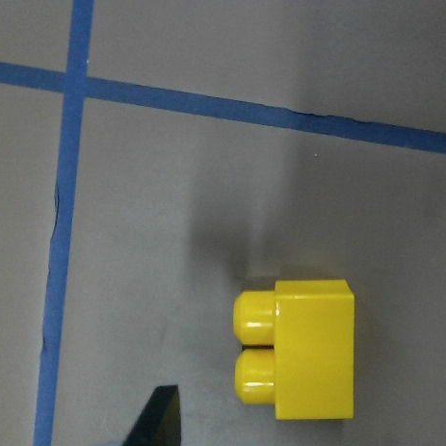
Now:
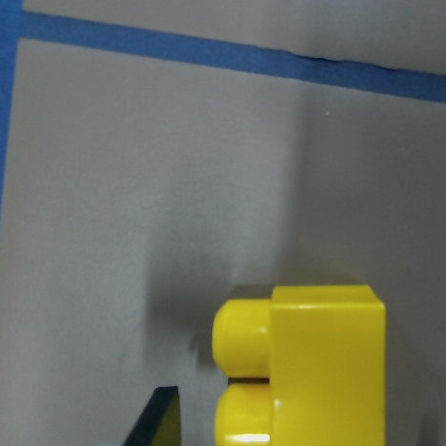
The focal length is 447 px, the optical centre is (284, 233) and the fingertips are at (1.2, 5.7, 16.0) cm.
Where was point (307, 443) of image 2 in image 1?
[300, 389]
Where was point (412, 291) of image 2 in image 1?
[377, 284]
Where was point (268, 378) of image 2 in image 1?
[272, 345]
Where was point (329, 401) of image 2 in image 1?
[315, 360]
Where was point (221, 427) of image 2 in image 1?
[238, 378]
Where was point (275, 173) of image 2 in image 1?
[277, 199]
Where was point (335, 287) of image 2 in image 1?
[321, 282]
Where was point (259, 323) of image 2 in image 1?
[266, 307]
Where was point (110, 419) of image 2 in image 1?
[153, 378]
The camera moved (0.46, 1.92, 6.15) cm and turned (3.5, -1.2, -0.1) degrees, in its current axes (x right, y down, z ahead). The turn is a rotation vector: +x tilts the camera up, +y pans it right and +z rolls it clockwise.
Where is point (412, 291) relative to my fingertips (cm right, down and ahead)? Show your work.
Match in image 1: (377, 284)
Lens distortion: small
Corrected for the turn = (377, 284) rotated by (-3.5, 1.2, 0.1) degrees = (388, 312)
Shift in x = 388 - 412 = -24 px
Pixels from centre = 388 - 284 = 104 px
Depth = (focal length * move right - pixels from centre * move ahead) / shift = (447 * 0.46 - 104 * 6.15) / (-24) = (205.62 - 639.6) / (-24) = -433.98 / (-24) = 18.1 cm
Right of the camera = (x - centre x) * depth / focal length = (412 - 284) * 18.1 / 447 = 5.2 cm
Down from the camera = (y - centre y) * depth / focal length = (291 - 233) * 18.1 / 447 = 2.3 cm
From the fingertips = (right, down, depth) - fingertips = (5.2, 2.3, 18.1) - (1.2, 5.7, 16.0) = (4.0, -3.4, 2.1) cm
Would the fingertips close on that exact spot? no
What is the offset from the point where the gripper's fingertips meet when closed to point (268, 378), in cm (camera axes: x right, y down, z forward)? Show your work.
Match in image 1: (272, 345)
Lens distortion: small
Corrected for the turn = (272, 345) rotated by (-3.5, 1.2, 0.1) degrees = (281, 374)
Shift in x = 281 - 268 = 13 px
Pixels from centre = 281 - 284 = -3 px
Depth = (focal length * move right - pixels from centre * move ahead) / shift = (447 * 0.46 - (-3) * 6.15) / 13 = (205.62 - (-18.45)) / 13 = 224.07 / 13 = 17.2 cm
Right of the camera = (x - centre x) * depth / focal length = (268 - 284) * 17.2 / 447 = -0.6 cm
Down from the camera = (y - centre y) * depth / focal length = (378 - 233) * 17.2 / 447 = 5.6 cm
From the fingertips = (right, down, depth) - fingertips = (-0.6, 5.6, 17.2) - (1.2, 5.7, 16.0) = (-1.8, -0.1, 1.2) cm
Would the fingertips close on that exact spot? maybe
